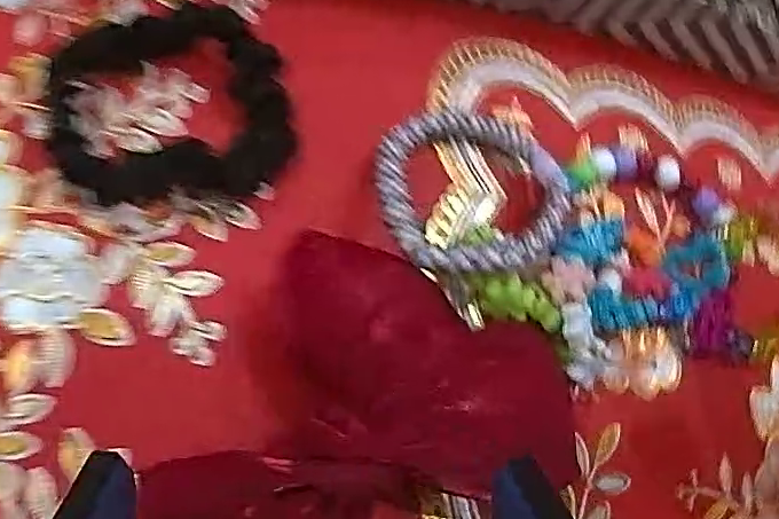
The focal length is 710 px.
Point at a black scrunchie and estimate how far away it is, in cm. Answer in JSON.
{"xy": [259, 154], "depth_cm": 17.3}
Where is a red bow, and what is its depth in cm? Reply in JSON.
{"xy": [418, 402], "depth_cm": 15.5}
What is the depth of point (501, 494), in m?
0.111
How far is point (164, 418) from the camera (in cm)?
16.1
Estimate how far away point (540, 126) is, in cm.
20.7
